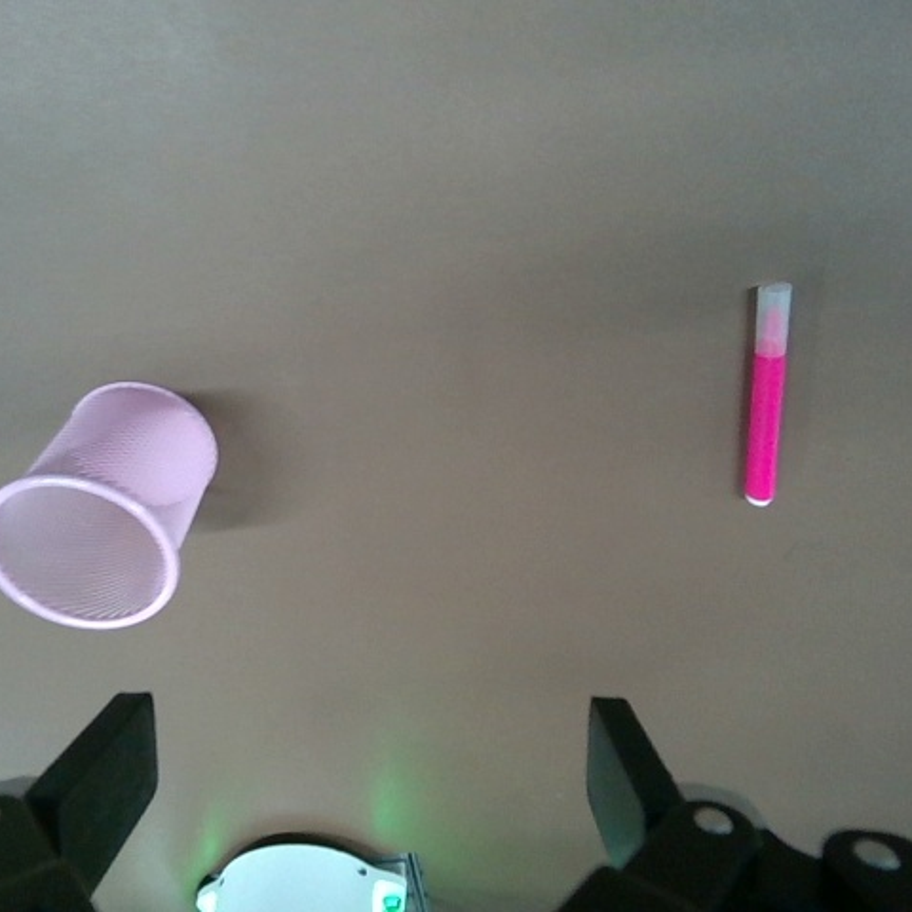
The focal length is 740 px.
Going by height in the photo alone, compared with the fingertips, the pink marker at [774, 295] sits higher.
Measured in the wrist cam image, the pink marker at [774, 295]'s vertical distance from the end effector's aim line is 128mm up.
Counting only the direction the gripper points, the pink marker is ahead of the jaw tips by 212mm.
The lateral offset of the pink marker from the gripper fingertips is 187mm right.
